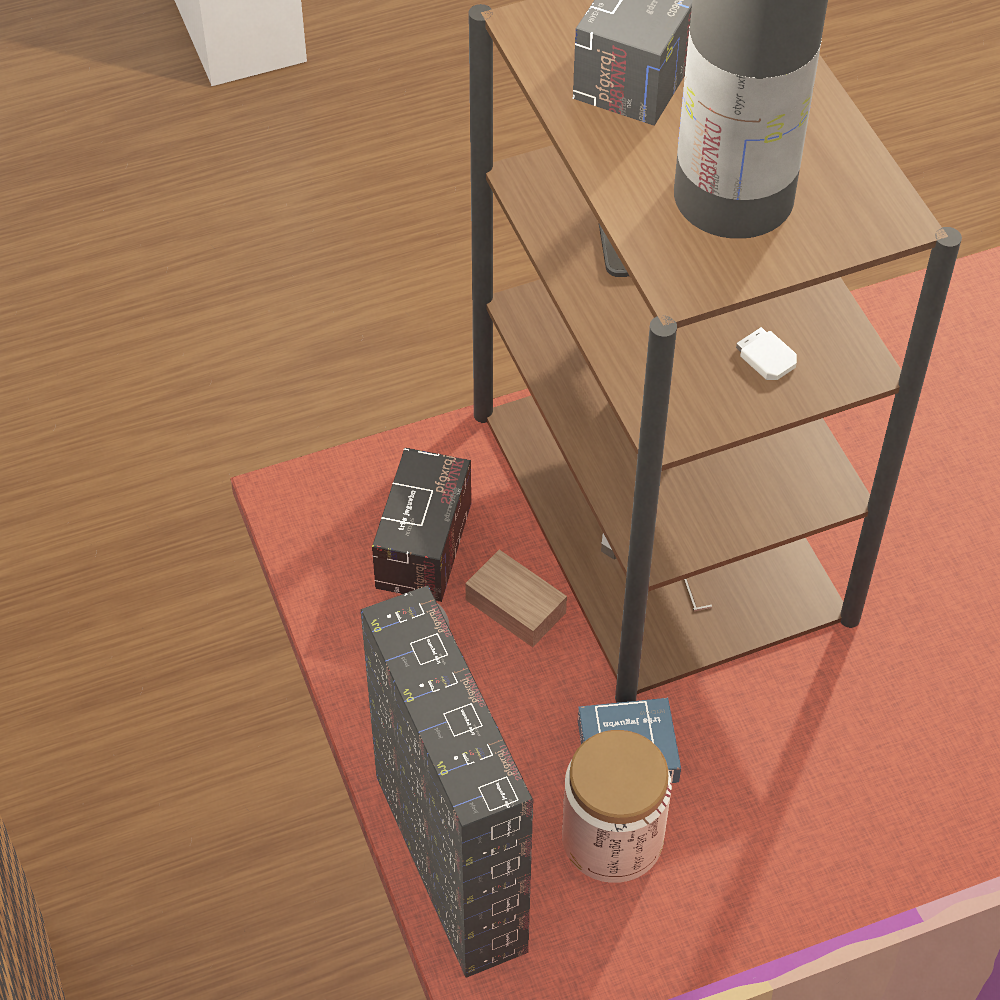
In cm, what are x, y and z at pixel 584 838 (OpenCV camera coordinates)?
(6.9, 27.7, 172.5)

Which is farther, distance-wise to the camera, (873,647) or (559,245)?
(873,647)

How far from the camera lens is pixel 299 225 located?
3256mm

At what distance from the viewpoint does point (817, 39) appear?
1.384 m

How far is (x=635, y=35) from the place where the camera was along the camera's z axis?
5.014 ft

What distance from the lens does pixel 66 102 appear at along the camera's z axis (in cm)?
341.0

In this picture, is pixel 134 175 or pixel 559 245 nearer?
pixel 559 245

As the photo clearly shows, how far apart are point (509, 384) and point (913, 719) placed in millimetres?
1308

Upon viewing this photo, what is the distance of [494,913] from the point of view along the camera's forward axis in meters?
1.648

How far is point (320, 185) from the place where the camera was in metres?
3.305

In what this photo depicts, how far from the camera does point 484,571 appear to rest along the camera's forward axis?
192.5cm

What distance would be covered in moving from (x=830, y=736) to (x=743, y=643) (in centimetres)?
11.6

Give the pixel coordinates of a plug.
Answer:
(767, 354)

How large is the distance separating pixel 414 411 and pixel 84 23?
3.266ft

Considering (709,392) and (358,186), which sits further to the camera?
(358,186)

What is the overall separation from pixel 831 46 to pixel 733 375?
78.09 inches

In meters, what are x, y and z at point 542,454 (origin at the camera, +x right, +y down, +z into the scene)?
(0.041, -0.044, 2.028)

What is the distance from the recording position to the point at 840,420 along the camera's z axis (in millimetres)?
2063
